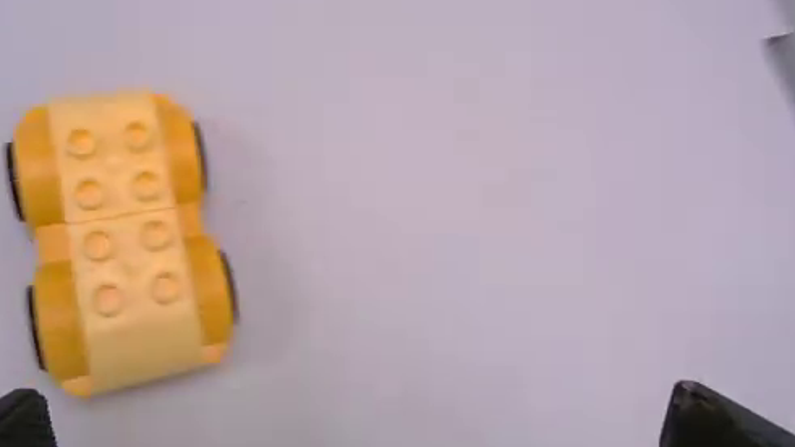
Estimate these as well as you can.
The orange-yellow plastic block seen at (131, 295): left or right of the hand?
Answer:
left
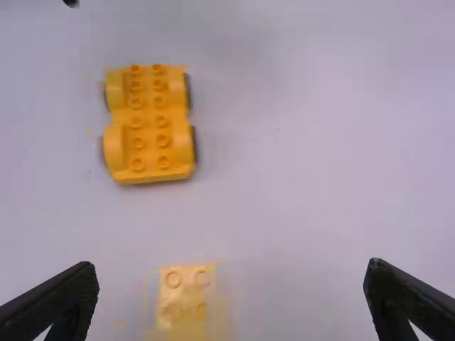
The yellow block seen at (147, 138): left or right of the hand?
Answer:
left
